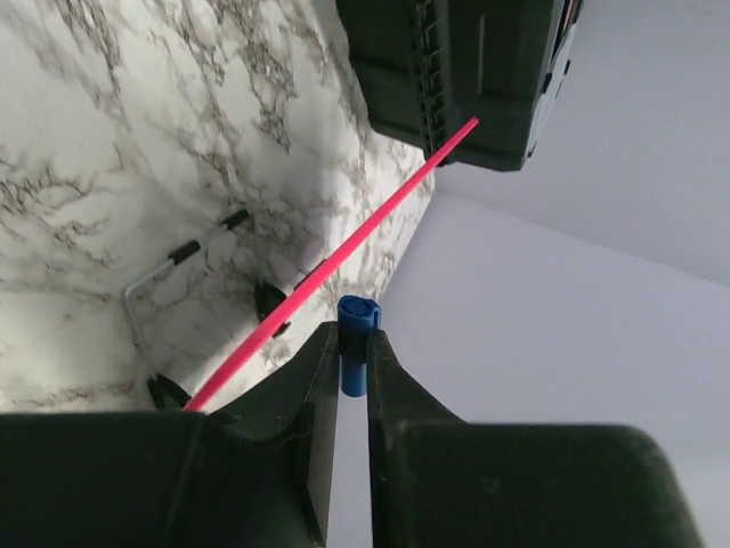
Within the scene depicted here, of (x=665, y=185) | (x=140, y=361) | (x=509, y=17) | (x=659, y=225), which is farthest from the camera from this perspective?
(x=659, y=225)

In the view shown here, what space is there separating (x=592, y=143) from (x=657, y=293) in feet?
1.232

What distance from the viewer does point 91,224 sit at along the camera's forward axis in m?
0.287

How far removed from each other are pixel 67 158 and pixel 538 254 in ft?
2.966

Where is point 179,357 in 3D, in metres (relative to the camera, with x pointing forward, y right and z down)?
(0.420, -0.178, 0.074)

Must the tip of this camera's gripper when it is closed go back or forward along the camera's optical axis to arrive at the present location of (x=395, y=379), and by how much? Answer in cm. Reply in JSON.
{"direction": "back", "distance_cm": 5.5}

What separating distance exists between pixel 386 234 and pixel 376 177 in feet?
0.545

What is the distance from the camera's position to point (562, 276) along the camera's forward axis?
3.102 ft

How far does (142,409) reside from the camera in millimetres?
400

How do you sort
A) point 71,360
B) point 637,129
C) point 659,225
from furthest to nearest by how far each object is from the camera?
point 659,225 → point 637,129 → point 71,360

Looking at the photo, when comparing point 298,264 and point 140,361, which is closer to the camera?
point 140,361

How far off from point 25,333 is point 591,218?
2.986 ft

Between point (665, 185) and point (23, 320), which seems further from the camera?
point (665, 185)

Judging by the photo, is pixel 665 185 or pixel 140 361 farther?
pixel 665 185

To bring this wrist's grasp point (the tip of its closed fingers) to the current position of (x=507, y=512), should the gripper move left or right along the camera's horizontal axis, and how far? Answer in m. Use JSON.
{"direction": "right", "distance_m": 0.016}

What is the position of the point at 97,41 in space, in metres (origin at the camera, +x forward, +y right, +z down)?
(0.247, -0.151, -0.133)

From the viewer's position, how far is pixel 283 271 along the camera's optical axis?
0.538 metres

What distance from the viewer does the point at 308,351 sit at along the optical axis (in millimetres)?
113

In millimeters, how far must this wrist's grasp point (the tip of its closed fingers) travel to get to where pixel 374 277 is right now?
726

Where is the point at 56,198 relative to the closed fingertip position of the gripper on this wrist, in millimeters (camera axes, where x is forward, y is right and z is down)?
(110, -176, -66)

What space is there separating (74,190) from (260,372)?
1.204 ft

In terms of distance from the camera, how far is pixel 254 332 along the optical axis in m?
0.193

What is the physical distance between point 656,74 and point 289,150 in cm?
47.9

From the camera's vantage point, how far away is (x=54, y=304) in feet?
0.930

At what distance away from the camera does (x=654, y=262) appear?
910mm

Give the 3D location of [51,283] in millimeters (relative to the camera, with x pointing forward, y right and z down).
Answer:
(277, -198, 3)

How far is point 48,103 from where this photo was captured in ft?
0.776
